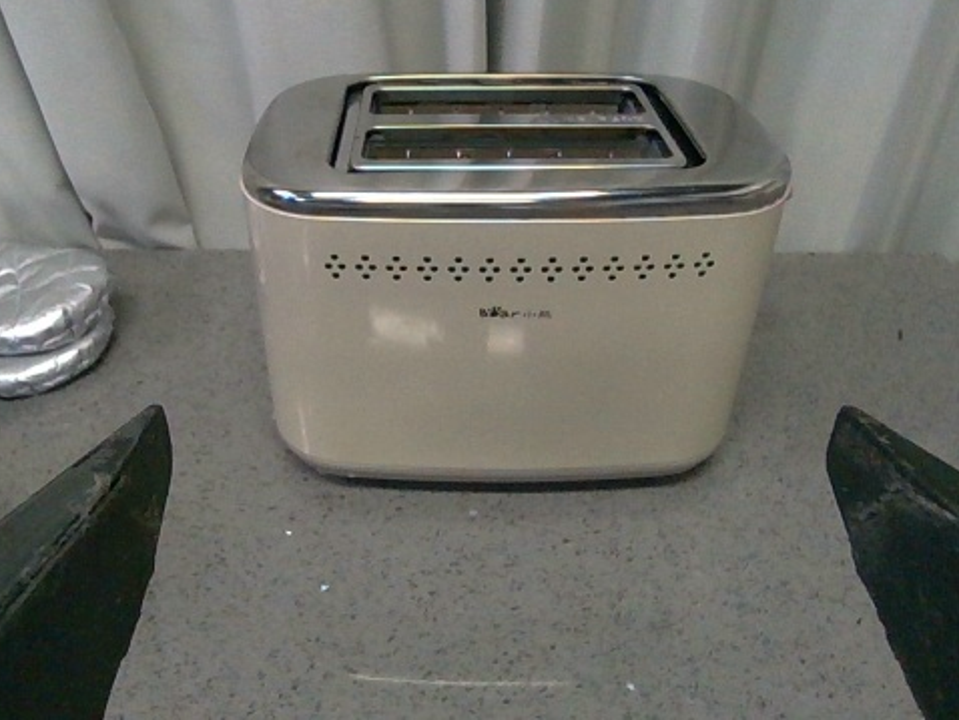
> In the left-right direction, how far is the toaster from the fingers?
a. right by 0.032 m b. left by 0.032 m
a. right by 0.032 m
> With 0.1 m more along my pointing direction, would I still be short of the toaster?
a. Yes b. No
a. Yes
